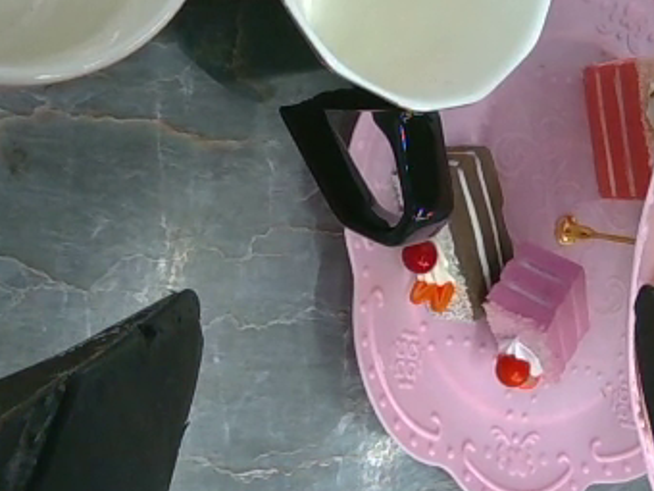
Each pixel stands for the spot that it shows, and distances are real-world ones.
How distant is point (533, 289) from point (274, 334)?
0.328 feet

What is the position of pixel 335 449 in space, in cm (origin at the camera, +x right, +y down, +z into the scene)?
(0.4, 8.2, 30.8)

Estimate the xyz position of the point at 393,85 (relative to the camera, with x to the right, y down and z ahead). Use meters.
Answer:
(0.016, -0.038, 0.179)

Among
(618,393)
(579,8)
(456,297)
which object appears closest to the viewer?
(456,297)

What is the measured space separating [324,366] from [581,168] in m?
0.156

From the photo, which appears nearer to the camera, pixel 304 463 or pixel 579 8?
pixel 304 463

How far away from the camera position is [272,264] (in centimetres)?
28.6

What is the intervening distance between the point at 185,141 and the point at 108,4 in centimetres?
7.8

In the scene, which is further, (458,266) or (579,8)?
(579,8)

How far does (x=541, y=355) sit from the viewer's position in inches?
11.75

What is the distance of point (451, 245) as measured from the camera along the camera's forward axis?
0.287 metres

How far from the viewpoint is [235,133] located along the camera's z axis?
27.4 cm

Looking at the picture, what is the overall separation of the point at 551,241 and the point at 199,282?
0.543ft

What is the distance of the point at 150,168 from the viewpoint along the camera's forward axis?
26.1 centimetres

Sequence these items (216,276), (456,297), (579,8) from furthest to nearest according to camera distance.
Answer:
(579,8)
(456,297)
(216,276)

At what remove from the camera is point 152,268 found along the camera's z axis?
26.6cm

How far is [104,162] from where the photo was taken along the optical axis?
0.254m

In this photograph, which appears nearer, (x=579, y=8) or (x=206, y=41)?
(x=206, y=41)

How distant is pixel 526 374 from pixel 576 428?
0.273ft

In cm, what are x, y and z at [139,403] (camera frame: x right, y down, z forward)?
(-2.9, 2.5, 12.4)

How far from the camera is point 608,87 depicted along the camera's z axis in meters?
0.330

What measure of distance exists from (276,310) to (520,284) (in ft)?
0.307

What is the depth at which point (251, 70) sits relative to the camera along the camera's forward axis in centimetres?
21.6
